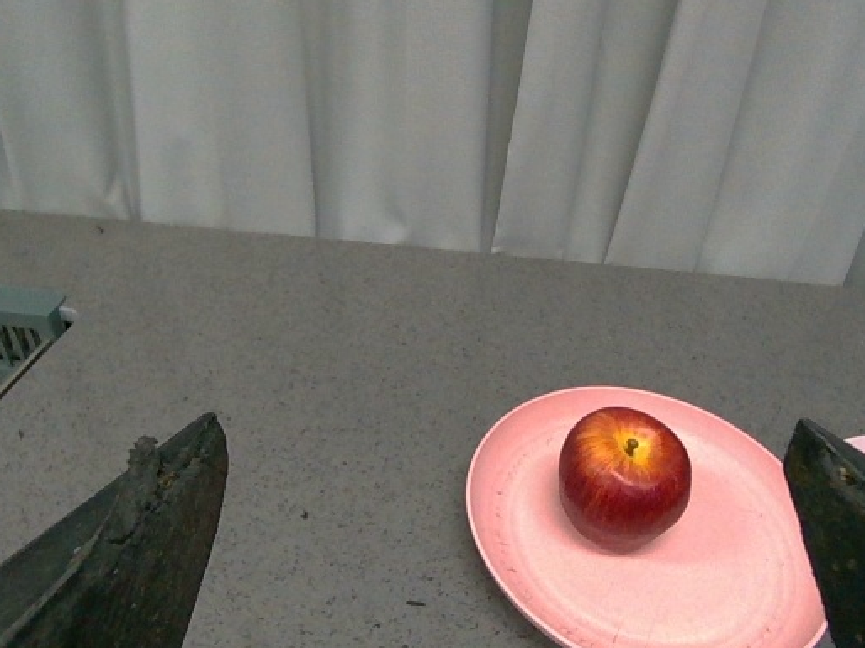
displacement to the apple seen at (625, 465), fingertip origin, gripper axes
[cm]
I'd say 9.9cm to the right, 20.4cm down and 21.6cm forward.
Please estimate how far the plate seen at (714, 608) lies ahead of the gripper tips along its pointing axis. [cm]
17.4cm more.
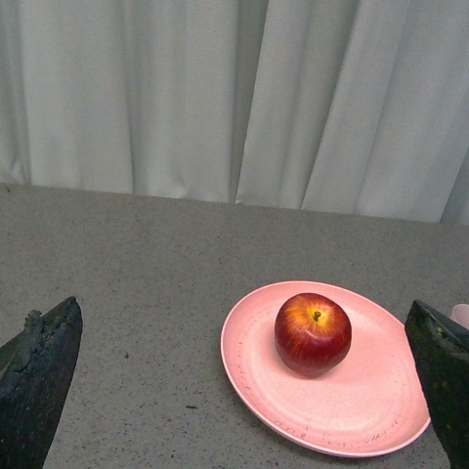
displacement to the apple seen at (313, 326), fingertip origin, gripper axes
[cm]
I'd say 9.9cm to the right, 20.3cm down and 21.6cm forward.
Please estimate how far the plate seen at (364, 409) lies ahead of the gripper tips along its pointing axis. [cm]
17.3cm more.
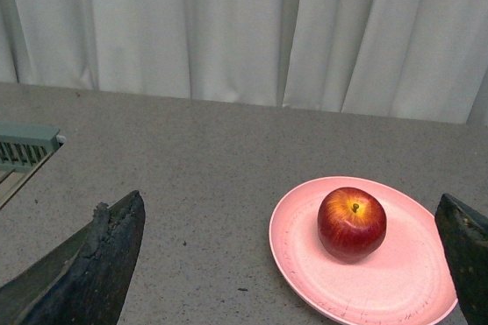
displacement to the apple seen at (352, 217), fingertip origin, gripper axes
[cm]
I'd say 9.9cm to the right, 20.3cm down and 21.6cm forward.
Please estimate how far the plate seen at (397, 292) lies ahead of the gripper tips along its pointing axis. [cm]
17.2cm more.
